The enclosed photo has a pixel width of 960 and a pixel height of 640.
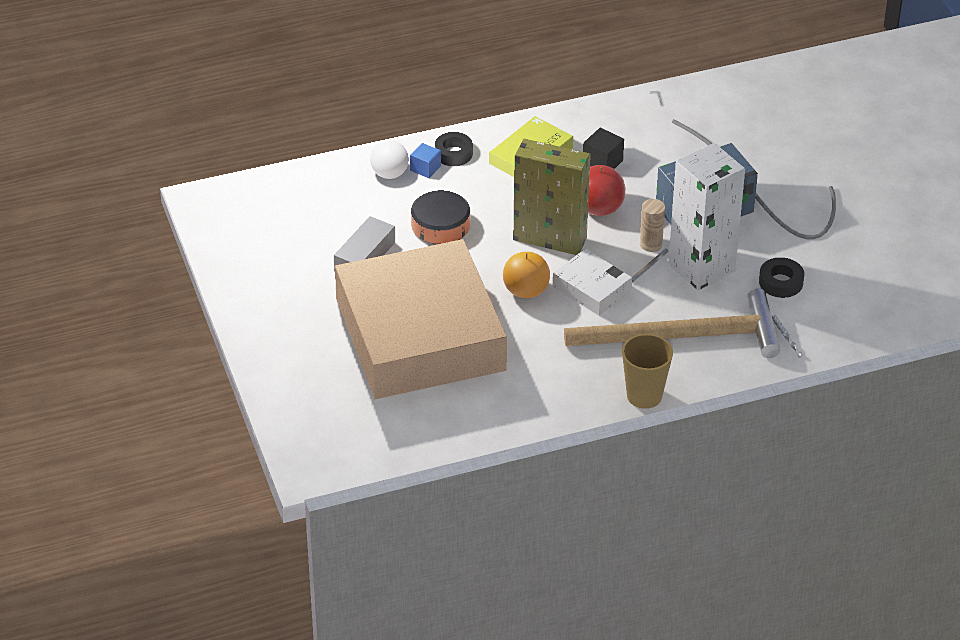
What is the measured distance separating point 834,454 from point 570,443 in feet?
1.280

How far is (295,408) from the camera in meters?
3.557

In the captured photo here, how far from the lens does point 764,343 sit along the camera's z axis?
11.859 feet

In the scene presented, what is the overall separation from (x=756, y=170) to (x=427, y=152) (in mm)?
484

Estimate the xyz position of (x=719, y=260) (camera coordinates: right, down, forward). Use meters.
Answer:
(0.334, -0.083, 3.709)

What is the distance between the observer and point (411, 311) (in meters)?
3.596

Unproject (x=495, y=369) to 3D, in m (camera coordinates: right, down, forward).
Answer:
(0.021, 0.067, 3.600)

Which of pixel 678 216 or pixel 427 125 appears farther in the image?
pixel 427 125

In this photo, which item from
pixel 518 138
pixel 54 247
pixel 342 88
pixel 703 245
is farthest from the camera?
pixel 342 88

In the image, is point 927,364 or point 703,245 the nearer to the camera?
point 927,364

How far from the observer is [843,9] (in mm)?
5511

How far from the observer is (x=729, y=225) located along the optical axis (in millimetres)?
3673

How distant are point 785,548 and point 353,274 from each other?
696mm

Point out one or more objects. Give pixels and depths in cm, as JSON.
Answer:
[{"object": "box", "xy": [592, 281], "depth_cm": 369.6}]

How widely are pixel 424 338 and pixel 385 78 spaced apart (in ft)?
6.109

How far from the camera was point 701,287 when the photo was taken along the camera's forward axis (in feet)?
12.210

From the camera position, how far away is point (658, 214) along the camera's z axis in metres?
3.730

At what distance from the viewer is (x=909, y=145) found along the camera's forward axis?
3.946m
